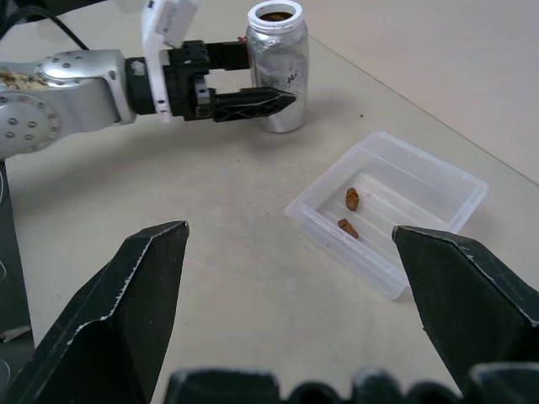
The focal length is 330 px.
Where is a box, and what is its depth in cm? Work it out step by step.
Location: (405, 185)
Opposite edges: (339, 260), (425, 153)
Apparent span = √((425 − 339)² + (260 − 153)²) = 137 px
True span ≈ 11.6 cm
Distance from the camera = focal length × true span ÷ apparent span = 330 × 11.6 ÷ 137 = 27.9 cm
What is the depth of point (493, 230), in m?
0.263
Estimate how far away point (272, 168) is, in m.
0.323
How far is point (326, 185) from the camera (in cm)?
28.3
